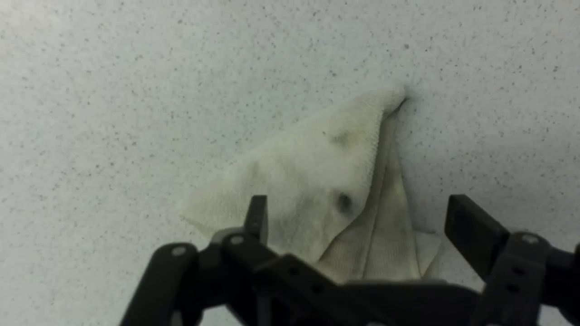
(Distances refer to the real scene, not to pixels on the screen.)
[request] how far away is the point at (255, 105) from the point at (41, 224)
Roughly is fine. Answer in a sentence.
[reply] distance from the point at (41, 224) to the point at (255, 105) is roughly 0.17 m
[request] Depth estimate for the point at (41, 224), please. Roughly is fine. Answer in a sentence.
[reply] The z-distance from the camera to the point at (41, 224) is 0.23 m.
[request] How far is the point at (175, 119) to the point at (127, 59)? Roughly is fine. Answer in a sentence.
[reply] The real-world distance between the point at (175, 119) and the point at (127, 59) is approximately 0.04 m.
